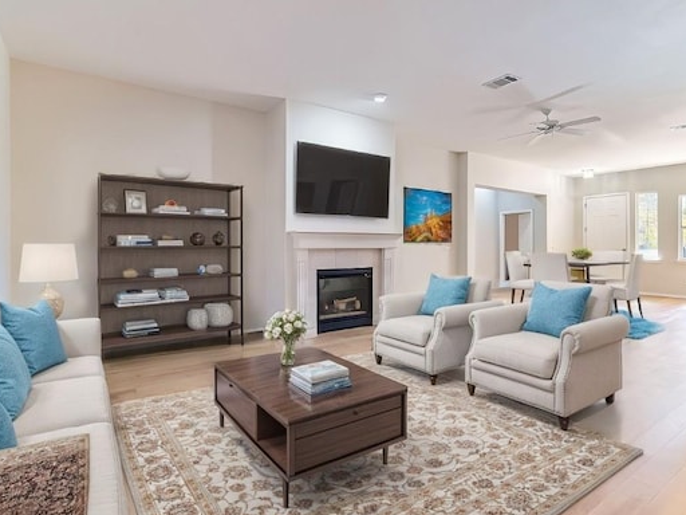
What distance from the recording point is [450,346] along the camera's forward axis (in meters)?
3.40

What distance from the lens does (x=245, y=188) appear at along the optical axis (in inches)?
201

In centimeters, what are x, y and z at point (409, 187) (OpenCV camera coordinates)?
(106, -113, 665)

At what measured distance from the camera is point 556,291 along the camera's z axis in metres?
3.11

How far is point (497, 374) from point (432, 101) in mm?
3238

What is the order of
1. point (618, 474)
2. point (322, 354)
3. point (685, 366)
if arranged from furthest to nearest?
point (685, 366)
point (322, 354)
point (618, 474)

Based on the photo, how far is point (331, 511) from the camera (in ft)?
5.89

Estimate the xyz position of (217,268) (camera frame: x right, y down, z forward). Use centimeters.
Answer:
(-142, 13, 466)

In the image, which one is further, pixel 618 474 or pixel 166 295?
pixel 166 295

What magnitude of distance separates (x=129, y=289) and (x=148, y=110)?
1.91m

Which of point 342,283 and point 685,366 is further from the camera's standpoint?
point 342,283

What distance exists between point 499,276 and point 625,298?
12.8ft

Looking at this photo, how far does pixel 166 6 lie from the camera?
286 cm

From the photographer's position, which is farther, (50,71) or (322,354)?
(50,71)

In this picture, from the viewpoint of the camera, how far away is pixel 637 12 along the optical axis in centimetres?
294

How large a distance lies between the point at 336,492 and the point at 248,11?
3.08m

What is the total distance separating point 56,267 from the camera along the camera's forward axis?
10.4 ft

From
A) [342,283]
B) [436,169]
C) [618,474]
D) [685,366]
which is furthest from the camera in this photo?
[436,169]

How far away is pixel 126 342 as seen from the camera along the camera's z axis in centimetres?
400

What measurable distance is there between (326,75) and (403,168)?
109 inches

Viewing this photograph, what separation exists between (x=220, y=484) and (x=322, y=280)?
344 centimetres

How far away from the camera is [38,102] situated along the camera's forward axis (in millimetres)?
3834

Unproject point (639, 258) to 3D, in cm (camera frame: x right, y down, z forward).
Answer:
(414, 1, 587)
